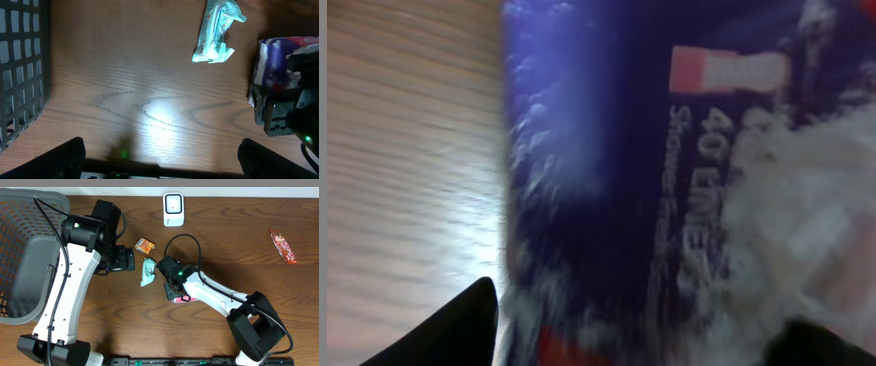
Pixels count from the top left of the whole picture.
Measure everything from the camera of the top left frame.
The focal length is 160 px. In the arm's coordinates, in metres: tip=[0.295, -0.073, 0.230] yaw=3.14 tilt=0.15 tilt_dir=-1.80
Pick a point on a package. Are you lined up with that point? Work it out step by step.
Package: pixel (274, 65)
Where the gripper would land: (156, 69)
Offset right in the picture ≈ 0.213 m
Offset up in the picture ≈ 0.017 m
Picture right, in the arm's axes = (cos(yaw), sin(yaw)) = (cos(3.14), sin(3.14)) = (-1.000, 0.002)
Picture up, in the arm's axes = (-sin(yaw), cos(yaw)) = (-0.002, -1.000)
Move = offset right × picture right + offset up × picture up = 0.213 × (-1.000, 0.002) + 0.017 × (-0.002, -1.000) = (-0.213, -0.017) m
Target = tip + move = (0.295, -0.073) + (-0.213, -0.017) = (0.082, -0.090) m
Distance to move = √((-0.213)² + (-0.017)²) = 0.214 m
Lined up (within 0.02 m)? 0.214 ≥ 0.02, so no
